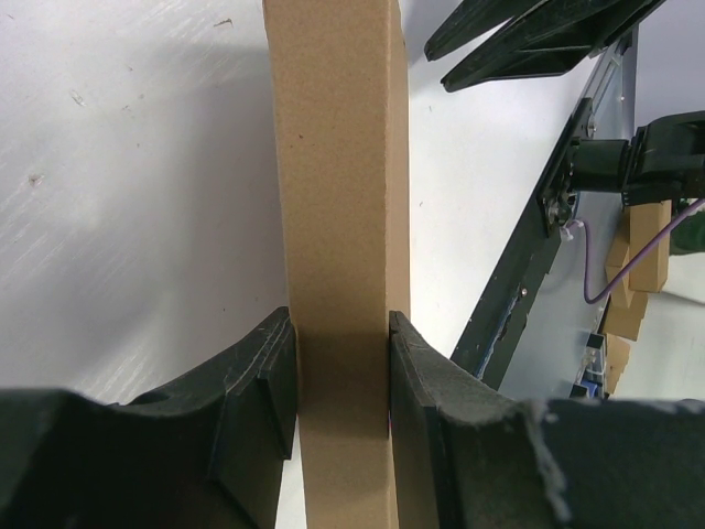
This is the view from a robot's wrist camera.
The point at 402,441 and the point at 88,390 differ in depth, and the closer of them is the point at 402,441.
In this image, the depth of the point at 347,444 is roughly fourteen centimetres.
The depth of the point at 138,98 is fifteen centimetres.
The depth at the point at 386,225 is twelve centimetres.
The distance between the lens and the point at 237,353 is ten centimetres.
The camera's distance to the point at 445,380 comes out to nine centimetres.
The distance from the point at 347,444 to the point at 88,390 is nine centimetres.
